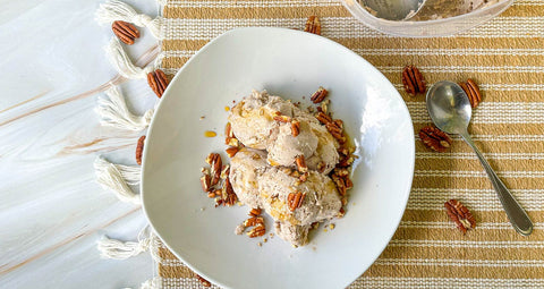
1. Depth estimate for the scattered pecan at (460, 215), please. Use millimeters. Roughly is fine.
521 millimetres.
2. Depth of the pecan half at (435, 138) from the viewer? Use millimeters. Roughly is fine.
526 millimetres.
3. What's the range from the camera to the spot at pixel (231, 94)? Use millimeters. Roughly is fine.
521 millimetres.
4. I want to know how far the pecan half at (435, 138) is from the scattered pecan at (460, 215). Use millimeters. Roughly is fine.
66 millimetres.
5. How far does the spot at pixel (442, 215) lie from the point of view of this shot? Use millimeters. Roughly is fine.
527 millimetres.
